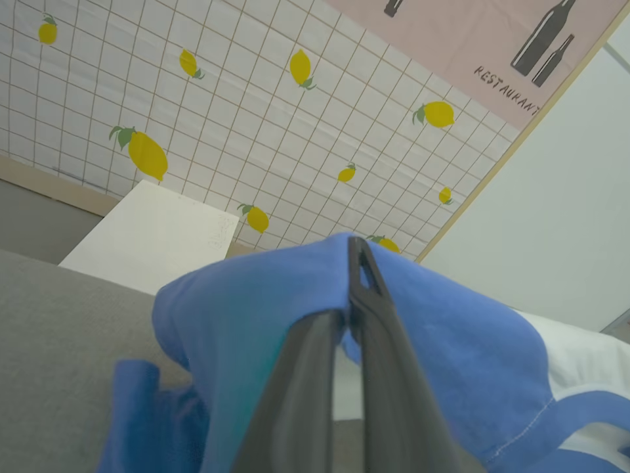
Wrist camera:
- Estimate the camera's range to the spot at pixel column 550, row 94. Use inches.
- 24.0 in, roughly.
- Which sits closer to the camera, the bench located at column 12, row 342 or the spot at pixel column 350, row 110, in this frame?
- the bench located at column 12, row 342
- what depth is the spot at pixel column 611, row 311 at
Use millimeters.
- Approximately 1274 mm.
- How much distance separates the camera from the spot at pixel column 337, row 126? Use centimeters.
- It's about 64.6 cm away.
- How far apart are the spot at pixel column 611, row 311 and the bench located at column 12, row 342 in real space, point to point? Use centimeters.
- My estimate is 181.0 cm.
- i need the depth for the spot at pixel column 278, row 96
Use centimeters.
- About 61.2 cm.
